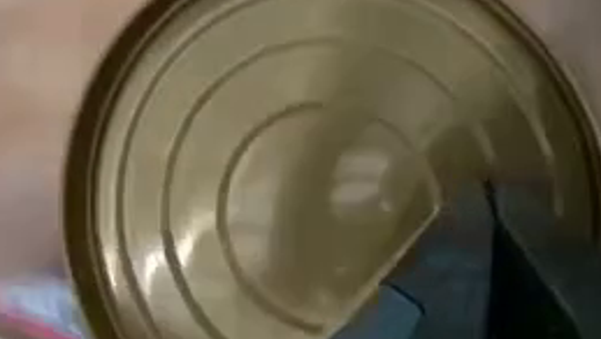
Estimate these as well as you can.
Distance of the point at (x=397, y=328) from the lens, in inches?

about 2.6 in

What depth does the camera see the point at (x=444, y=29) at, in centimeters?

about 11.6 cm

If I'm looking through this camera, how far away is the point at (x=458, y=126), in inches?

about 4.6 in

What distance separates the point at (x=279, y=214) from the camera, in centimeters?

about 12.8 cm

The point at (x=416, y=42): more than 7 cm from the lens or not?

yep

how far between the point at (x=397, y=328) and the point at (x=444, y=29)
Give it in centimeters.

about 6.3 cm

